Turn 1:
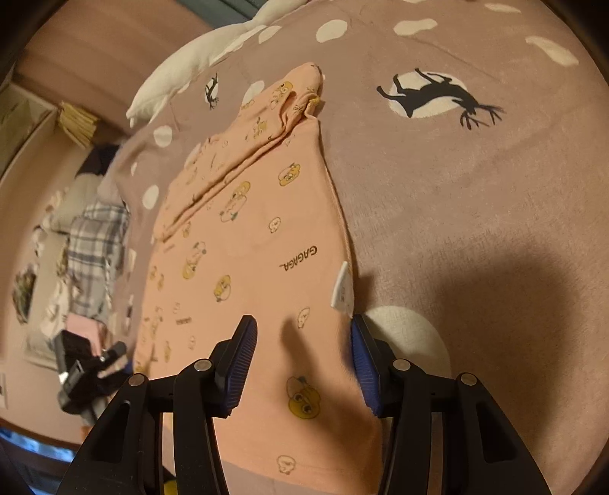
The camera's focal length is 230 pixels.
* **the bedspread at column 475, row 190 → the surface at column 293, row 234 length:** 11.2 cm
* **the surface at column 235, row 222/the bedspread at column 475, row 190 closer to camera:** The bedspread at column 475, row 190
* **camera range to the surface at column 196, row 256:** 23.8 cm
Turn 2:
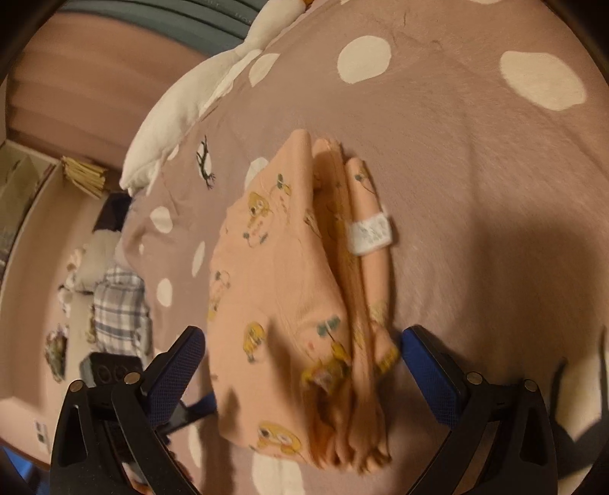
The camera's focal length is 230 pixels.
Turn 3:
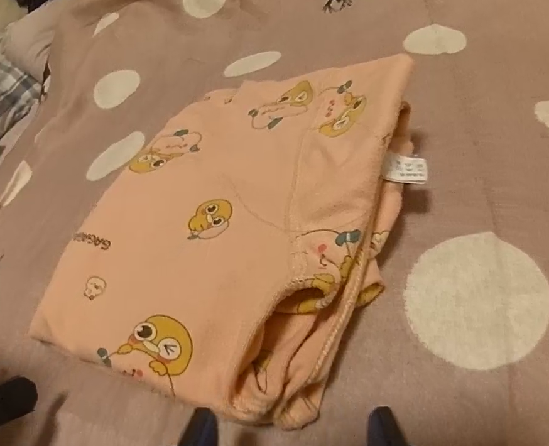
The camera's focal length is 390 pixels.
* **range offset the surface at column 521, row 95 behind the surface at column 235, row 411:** 13.2 cm
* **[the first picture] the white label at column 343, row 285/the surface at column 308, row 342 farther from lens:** The surface at column 308, row 342
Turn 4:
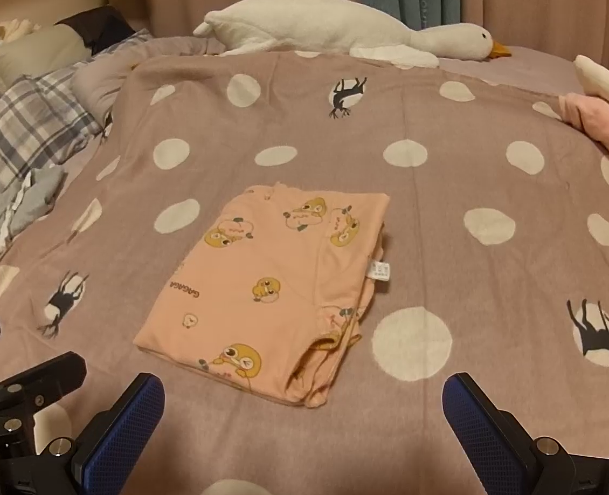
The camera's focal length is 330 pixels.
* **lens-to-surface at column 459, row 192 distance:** 39.4 cm
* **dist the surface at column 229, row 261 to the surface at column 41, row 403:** 21.3 cm
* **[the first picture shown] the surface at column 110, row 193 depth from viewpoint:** 75.9 cm
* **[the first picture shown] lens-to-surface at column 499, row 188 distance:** 8.0 cm
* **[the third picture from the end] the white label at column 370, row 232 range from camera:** 12.4 cm
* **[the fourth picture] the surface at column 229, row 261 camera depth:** 30.1 cm
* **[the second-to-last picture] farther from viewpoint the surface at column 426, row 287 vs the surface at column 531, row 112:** The surface at column 531, row 112
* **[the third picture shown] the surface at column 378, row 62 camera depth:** 20.5 cm
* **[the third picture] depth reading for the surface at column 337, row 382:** 13.4 cm
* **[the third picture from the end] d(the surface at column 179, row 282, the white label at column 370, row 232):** 45.5 cm
